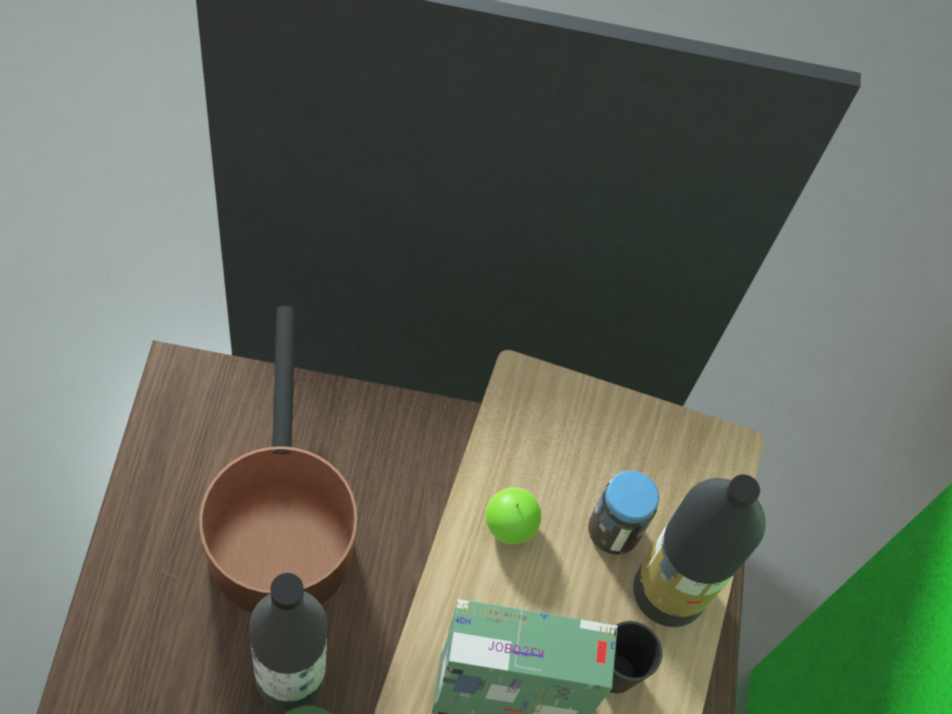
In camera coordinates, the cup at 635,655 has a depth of 1.5 metres.
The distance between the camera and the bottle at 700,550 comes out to 1.4 metres.
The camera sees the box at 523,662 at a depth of 1.3 metres.
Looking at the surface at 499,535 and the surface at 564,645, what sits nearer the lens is the surface at 564,645.
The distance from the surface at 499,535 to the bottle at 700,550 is 0.3 metres.
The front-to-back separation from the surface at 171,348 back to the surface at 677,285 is 0.3 metres.
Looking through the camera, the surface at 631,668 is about 1.5 metres away.
